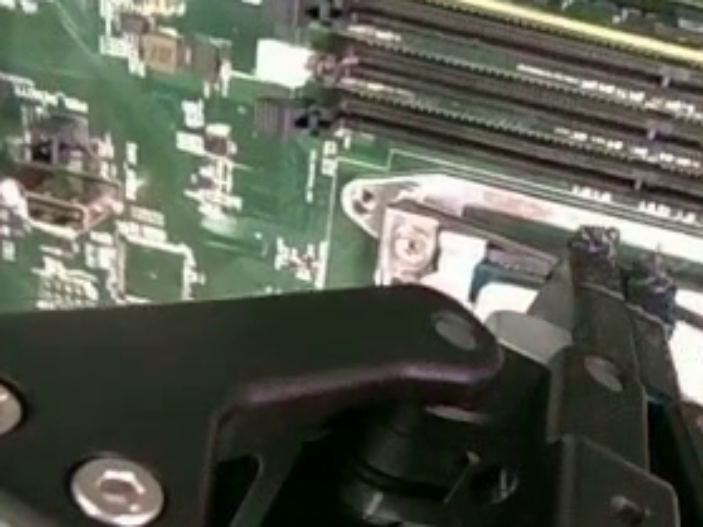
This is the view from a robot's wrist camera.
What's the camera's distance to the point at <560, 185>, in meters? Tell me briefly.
Approximately 0.198 meters.
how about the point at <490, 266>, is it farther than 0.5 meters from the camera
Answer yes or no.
no
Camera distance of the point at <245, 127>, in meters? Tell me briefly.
0.215 meters.
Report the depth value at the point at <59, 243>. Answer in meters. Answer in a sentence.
I'd estimate 0.239 meters.
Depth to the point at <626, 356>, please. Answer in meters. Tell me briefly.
Somewhere near 0.125 meters.
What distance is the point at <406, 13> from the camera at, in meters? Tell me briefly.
Roughly 0.191 meters from the viewpoint.
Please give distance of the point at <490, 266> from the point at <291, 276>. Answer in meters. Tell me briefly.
Approximately 0.046 meters.
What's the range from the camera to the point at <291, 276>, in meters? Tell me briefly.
Maybe 0.226 meters.
